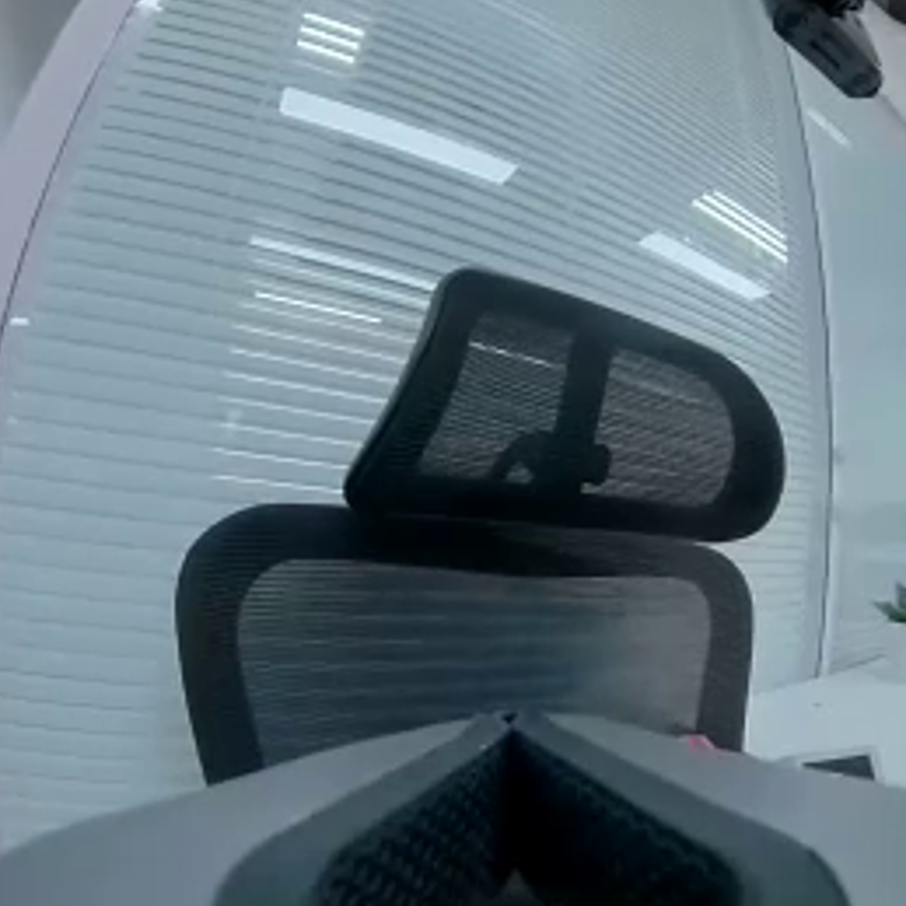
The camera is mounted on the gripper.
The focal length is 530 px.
[request] Check whether the headrest at (536, 404) measures more than 4 inches from side to side. Yes or no?
[reply] Yes.
[request] Checking: how far is the headrest at (536, 404) from my camera right now in inches?
[reply] 13.9 inches.
